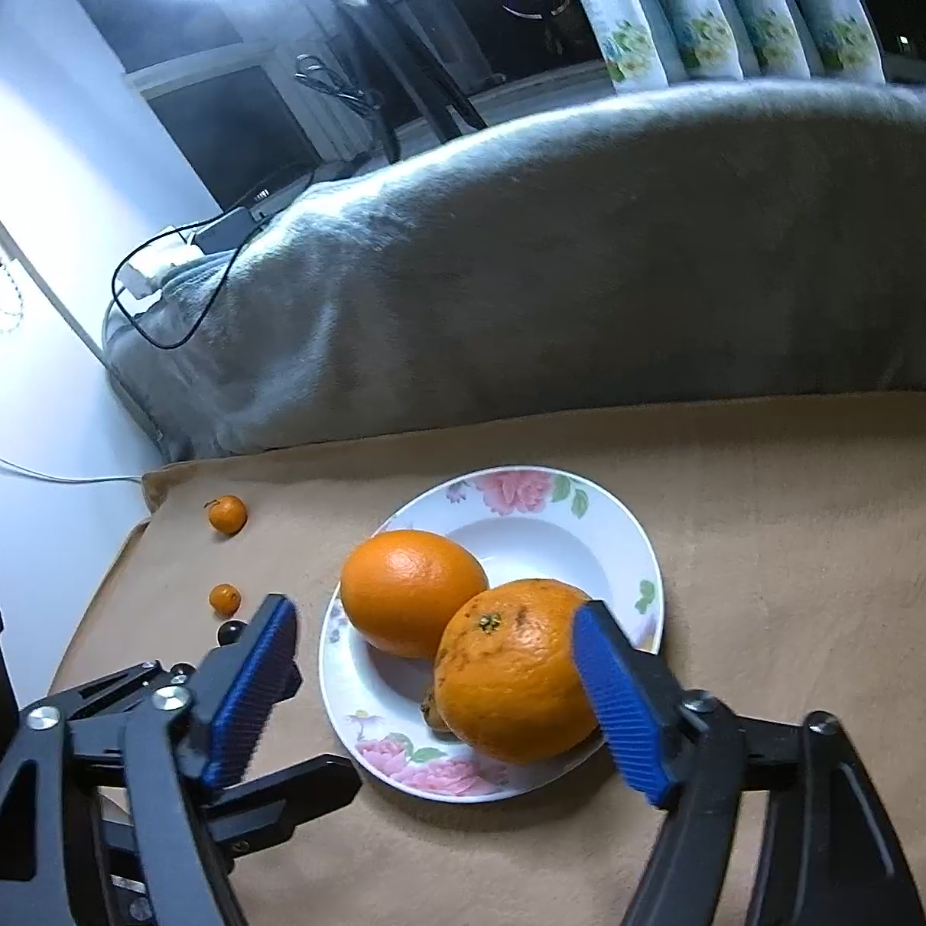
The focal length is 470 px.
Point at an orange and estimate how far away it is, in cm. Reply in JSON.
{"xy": [404, 585], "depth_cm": 20.7}
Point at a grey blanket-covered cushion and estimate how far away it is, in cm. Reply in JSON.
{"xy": [688, 243], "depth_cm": 18.0}
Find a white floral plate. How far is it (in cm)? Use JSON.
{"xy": [527, 519], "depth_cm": 25.6}
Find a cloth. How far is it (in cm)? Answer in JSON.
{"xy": [786, 592], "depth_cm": 16.9}
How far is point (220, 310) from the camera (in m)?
0.325
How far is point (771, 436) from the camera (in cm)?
21.3
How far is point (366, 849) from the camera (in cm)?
17.9
